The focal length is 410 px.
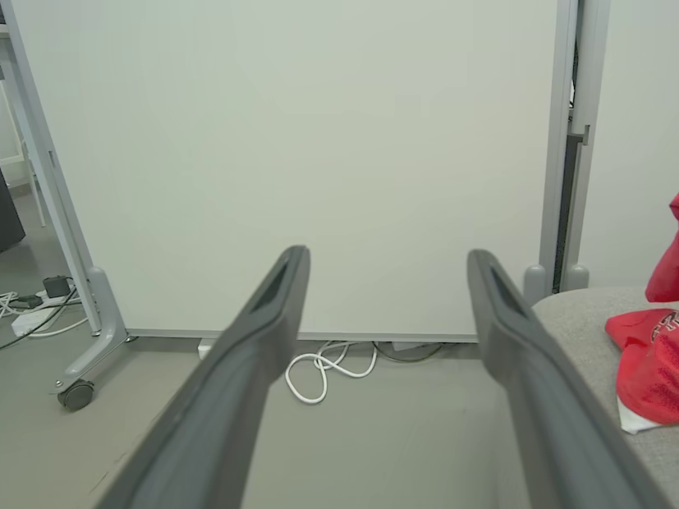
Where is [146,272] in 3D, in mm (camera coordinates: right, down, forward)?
(-426, 38, 950)

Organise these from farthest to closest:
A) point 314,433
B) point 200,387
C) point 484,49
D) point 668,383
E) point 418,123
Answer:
1. point 314,433
2. point 418,123
3. point 484,49
4. point 668,383
5. point 200,387

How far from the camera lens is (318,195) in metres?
0.775

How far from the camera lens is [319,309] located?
881 millimetres

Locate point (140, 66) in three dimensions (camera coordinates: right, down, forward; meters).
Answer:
(-0.357, -0.339, 0.751)

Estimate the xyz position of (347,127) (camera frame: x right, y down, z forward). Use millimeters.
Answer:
(14, -224, 707)

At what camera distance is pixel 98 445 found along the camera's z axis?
81.0 cm

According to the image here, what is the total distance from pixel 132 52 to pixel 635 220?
947 millimetres

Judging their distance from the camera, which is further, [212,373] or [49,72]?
[49,72]

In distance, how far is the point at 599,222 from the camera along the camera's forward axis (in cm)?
66.6

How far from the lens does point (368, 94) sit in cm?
67.5

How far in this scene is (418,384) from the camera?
0.830 metres

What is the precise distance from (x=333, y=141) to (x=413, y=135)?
144 millimetres

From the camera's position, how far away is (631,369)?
28.3 cm

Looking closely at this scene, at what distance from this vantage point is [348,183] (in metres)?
0.750

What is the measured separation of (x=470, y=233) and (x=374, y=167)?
219 millimetres

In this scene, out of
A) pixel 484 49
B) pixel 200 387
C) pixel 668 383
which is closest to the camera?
pixel 200 387

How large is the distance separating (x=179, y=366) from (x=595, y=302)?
90.0 centimetres

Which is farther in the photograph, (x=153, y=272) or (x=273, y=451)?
(x=153, y=272)

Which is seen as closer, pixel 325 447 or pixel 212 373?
pixel 212 373

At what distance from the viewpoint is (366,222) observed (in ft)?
2.541

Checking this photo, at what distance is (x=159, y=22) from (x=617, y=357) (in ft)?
2.735

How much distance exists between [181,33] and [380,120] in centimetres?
37.4
